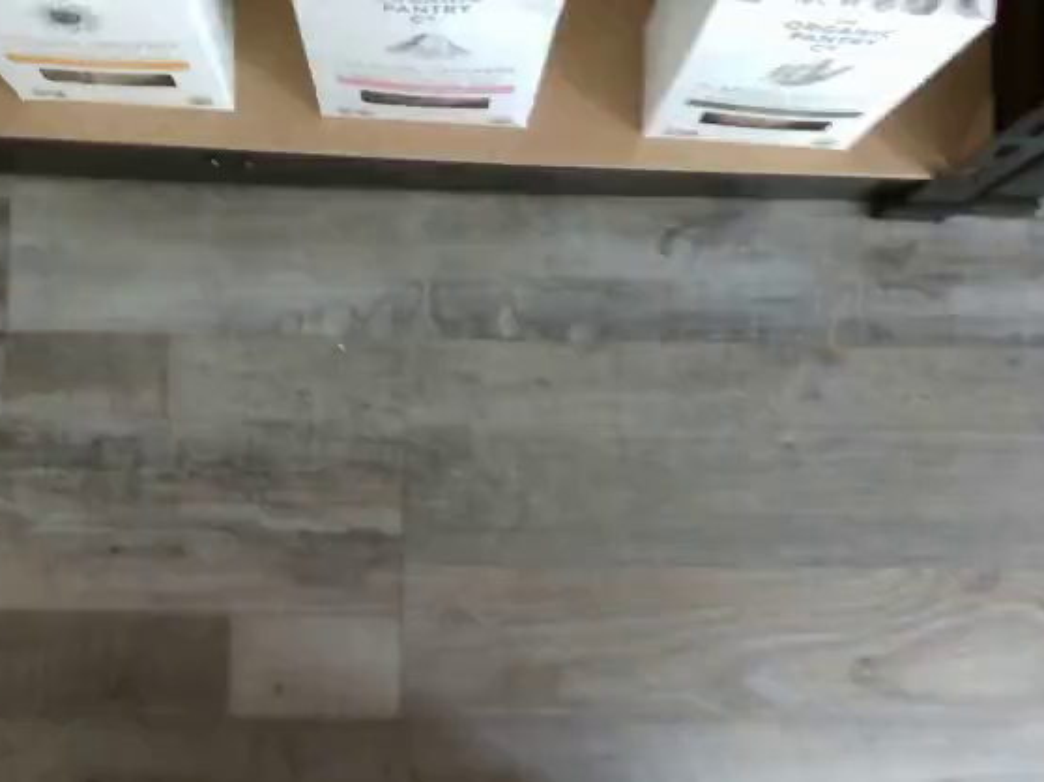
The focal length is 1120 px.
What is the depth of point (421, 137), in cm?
66.0
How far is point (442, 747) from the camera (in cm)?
70.9
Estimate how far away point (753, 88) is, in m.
0.577
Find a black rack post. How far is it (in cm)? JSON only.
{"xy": [975, 178], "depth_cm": 66.7}
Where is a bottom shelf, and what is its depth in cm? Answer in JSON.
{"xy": [601, 103], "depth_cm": 66.6}
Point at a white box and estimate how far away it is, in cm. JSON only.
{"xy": [811, 62], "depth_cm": 53.9}
